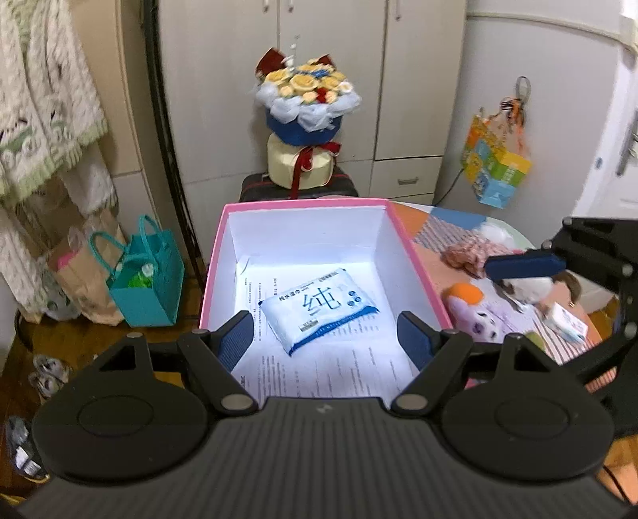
How far is the flower bouquet near (306,104) beyond the small carton near (566,323) as seen from the camera?
A: 299 mm
B: 503 mm
A
So which is further, the spot at (439,339) or the spot at (250,211)?
A: the spot at (250,211)
B: the spot at (439,339)
A
How far does the camera sit from the pink box near (385,266)?
A: 371 mm
B: 608 mm
A
does the camera sit more than 200 mm from the plush toy near (479,315)
A: No
B: Yes
B
Checking: how far is the spot at (304,222) from my camera right now?
A: 369 mm
B: 563 mm
A
At what distance from the camera does the spot at (130,198) appear?
A: 1764 mm
B: 982 mm
C: 546 mm
B
Can you measure the pink box near (385,266) to the plush toy near (479,315)?
A: 78 mm
B: 135 mm
C: 236 mm
B
